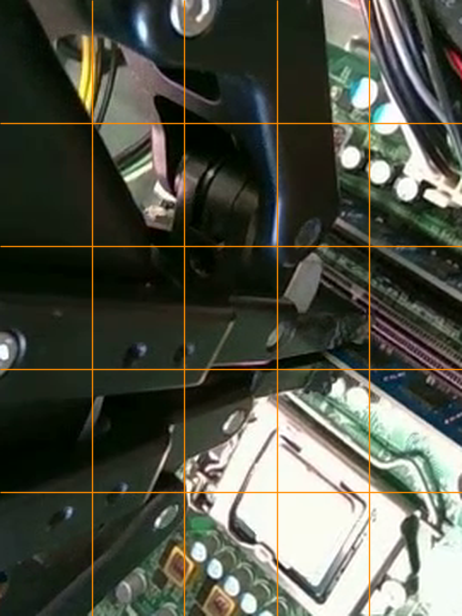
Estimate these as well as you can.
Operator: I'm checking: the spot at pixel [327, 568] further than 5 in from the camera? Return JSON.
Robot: {"answer": true}
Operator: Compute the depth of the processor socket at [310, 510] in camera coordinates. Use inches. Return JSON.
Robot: {"answer_in": 7.5}
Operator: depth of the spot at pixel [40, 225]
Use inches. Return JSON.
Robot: {"answer_in": 2.9}
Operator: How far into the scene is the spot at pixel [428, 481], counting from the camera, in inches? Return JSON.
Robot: {"answer_in": 6.8}
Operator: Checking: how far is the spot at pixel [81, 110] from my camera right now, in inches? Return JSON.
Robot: {"answer_in": 2.8}
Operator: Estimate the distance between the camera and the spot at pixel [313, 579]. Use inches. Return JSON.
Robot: {"answer_in": 7.5}
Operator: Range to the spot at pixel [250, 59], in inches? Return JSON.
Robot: {"answer_in": 3.2}
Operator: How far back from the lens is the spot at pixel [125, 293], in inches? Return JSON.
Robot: {"answer_in": 3.2}
